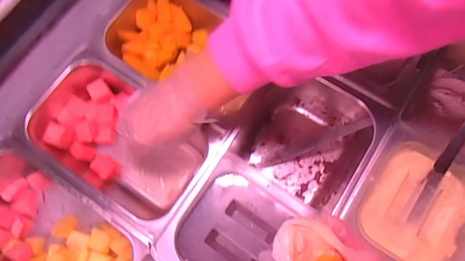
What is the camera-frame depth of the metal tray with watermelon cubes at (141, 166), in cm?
50.8
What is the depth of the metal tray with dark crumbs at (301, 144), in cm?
50.1
